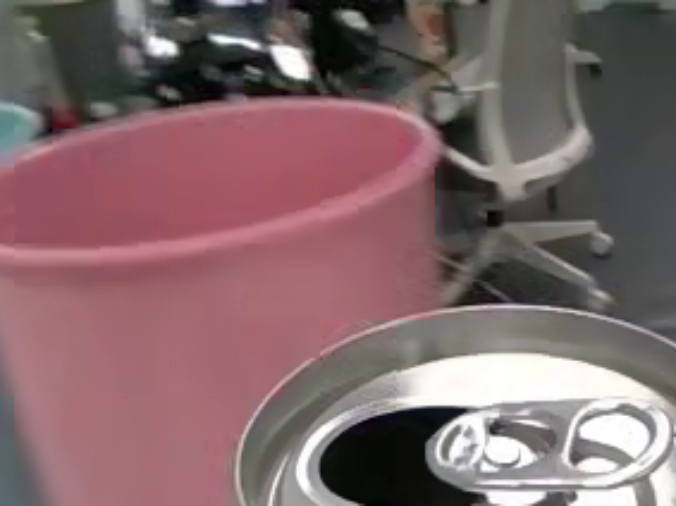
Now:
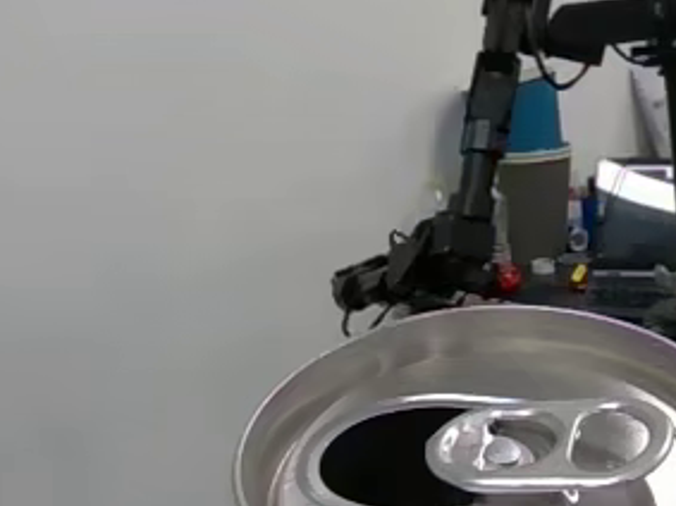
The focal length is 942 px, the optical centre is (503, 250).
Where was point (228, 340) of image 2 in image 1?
out of view
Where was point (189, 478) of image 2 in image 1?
out of view
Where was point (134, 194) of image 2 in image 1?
out of view
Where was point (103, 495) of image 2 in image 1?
out of view
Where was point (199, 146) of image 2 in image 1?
out of view
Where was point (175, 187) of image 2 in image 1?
out of view
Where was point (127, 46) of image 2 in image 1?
out of view
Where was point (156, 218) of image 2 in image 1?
out of view
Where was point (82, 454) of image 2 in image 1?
out of view
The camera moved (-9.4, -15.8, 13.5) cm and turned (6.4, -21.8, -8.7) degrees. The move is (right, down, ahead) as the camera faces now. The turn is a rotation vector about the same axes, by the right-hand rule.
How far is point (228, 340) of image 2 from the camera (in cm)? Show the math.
Same point in image 1: out of view, so can't triangulate
Depth ≈ 164.0 cm
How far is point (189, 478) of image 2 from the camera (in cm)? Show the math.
Same point in image 1: out of view, so can't triangulate
Depth ≈ 161.0 cm
